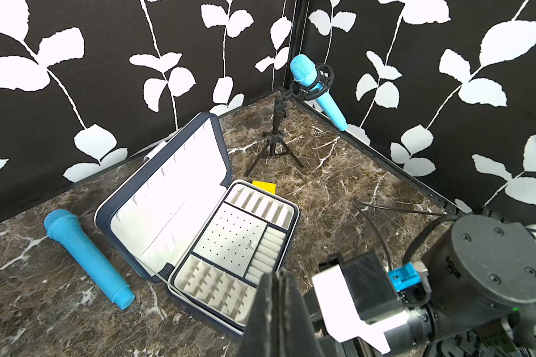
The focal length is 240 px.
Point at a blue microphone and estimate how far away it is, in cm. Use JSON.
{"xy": [302, 68], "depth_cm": 48.1}
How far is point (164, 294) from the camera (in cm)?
43.6
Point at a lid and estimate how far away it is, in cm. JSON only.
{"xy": [151, 218], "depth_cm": 34.8}
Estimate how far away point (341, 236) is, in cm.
55.3
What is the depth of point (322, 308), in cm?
14.0
